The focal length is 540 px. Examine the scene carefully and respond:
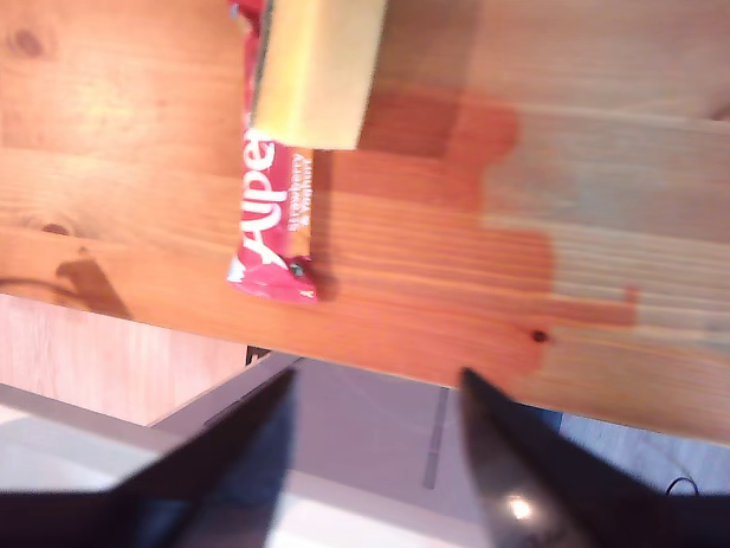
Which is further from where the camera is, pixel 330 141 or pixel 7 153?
pixel 7 153

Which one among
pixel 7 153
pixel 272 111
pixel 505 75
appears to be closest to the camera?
pixel 272 111

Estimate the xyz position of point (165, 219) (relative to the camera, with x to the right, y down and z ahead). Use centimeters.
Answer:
(-10.7, -2.9, 28.9)

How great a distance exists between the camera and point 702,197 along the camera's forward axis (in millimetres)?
219

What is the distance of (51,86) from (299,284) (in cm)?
17.6

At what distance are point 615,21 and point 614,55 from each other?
0.013m

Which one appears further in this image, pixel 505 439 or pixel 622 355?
pixel 622 355

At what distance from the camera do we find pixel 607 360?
24.2cm

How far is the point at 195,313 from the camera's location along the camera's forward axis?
0.974 ft

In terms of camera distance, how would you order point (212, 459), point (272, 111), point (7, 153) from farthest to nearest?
point (7, 153), point (272, 111), point (212, 459)

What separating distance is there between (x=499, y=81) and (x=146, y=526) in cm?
21.7

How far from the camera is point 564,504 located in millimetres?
78

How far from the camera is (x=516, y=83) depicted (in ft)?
0.748

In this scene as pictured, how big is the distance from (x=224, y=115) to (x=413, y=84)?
0.314ft

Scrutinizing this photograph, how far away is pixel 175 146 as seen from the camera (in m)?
0.278

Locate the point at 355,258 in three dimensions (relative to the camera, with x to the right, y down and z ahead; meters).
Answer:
(-0.005, -0.008, 0.264)

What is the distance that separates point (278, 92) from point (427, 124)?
72mm

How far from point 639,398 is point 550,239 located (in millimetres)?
82

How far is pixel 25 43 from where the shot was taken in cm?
29.0

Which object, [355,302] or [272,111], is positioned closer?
[272,111]

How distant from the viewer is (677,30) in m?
0.209

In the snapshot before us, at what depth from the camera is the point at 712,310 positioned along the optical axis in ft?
0.743

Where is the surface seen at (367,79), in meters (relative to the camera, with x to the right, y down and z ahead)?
(0.001, -0.084, 0.233)
